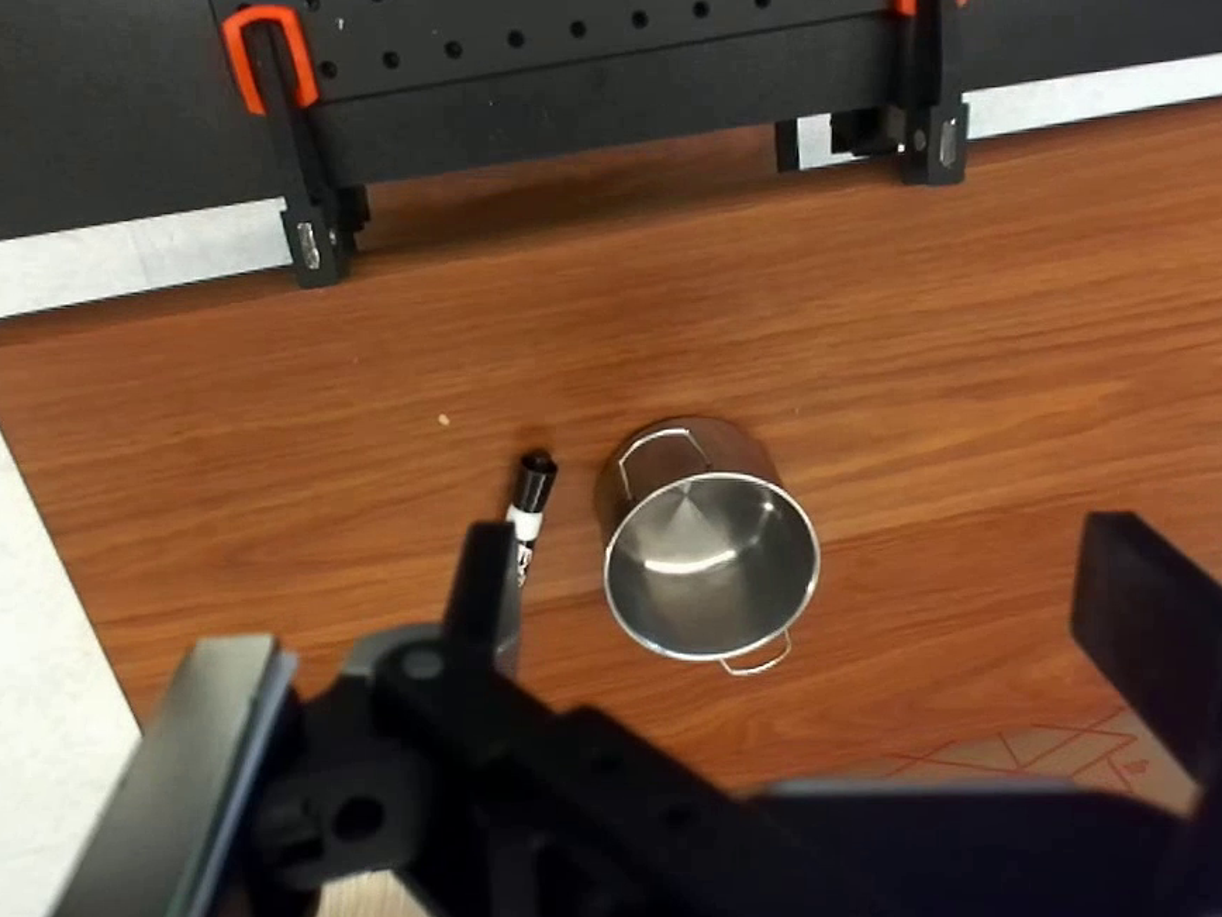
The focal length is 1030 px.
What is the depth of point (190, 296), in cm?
44.1
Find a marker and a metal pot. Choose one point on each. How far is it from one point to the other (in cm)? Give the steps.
Marker: at (532, 483), depth ≈ 47.4 cm
Metal pot: at (701, 521), depth ≈ 50.6 cm
Offset across the image ≈ 8.2 cm
Depth offset = 50.6 - 47.4 = 3.2 cm
Distance = √(offset across the image² + depth offset²) = √(8.2² + 3.2²) = 8.8 cm
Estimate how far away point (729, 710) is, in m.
0.57
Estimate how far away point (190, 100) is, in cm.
41.8
